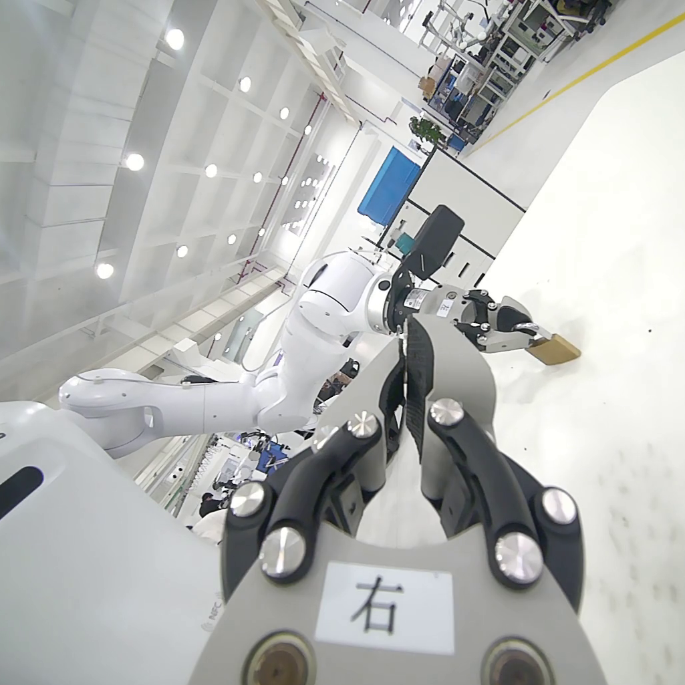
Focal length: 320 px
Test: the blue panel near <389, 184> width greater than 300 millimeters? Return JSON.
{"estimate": false}
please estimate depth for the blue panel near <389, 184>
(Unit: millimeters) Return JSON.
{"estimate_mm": 1954}
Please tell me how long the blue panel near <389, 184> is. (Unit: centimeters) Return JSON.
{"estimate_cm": 42.6}
